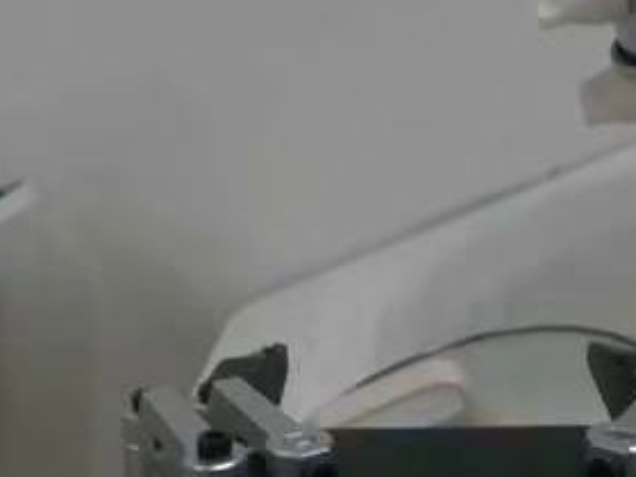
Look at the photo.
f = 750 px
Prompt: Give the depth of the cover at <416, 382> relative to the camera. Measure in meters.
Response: about 0.371 meters

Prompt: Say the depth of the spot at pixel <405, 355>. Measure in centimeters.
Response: about 54.4 centimeters

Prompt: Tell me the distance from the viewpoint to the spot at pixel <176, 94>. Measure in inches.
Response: about 30.0 inches

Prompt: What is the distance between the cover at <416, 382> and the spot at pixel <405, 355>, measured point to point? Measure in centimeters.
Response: about 17.3 centimeters

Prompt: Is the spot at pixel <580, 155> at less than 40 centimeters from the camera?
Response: nope

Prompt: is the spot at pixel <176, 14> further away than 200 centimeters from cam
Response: nope

